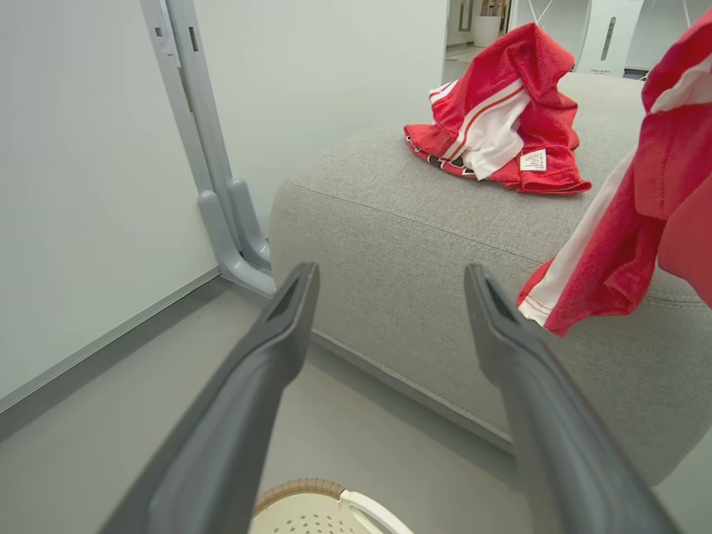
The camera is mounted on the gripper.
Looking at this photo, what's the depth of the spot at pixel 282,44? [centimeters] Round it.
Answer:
Depth: 71 cm.
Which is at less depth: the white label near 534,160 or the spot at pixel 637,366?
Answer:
The spot at pixel 637,366 is closest.
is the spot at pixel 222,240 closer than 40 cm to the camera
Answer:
No.
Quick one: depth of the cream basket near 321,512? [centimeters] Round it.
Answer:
Roughly 35 cm from the viewpoint.
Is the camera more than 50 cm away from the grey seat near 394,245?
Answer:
No.
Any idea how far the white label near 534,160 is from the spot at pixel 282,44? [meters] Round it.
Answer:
Close to 0.58 m.
